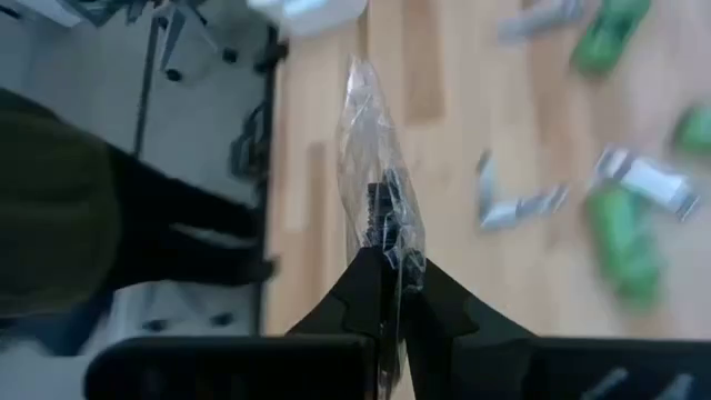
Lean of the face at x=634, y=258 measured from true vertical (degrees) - 88°
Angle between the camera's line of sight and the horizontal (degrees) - 63°
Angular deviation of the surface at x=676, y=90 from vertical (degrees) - 90°
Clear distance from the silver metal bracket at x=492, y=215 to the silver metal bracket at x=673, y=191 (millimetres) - 24 millimeters
